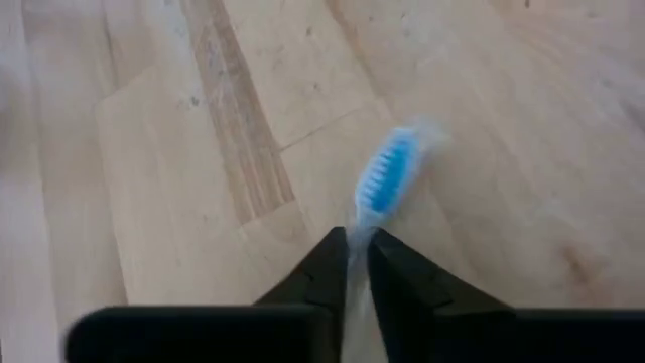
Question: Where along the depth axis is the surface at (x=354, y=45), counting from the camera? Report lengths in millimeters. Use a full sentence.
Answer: The surface at (x=354, y=45) sits 127 mm from the camera.

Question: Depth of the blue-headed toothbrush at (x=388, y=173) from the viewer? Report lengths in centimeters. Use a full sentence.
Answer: The camera sees the blue-headed toothbrush at (x=388, y=173) at a depth of 10.7 cm.

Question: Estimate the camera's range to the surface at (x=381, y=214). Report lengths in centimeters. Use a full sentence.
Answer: The z-distance from the camera to the surface at (x=381, y=214) is 10.7 cm.

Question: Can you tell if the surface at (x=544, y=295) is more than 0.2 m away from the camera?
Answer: No.

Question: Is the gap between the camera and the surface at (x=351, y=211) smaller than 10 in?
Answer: Yes.

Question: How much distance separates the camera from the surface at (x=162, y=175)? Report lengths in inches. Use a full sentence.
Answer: Along the camera's viewing axis, the surface at (x=162, y=175) is 5.9 in out.

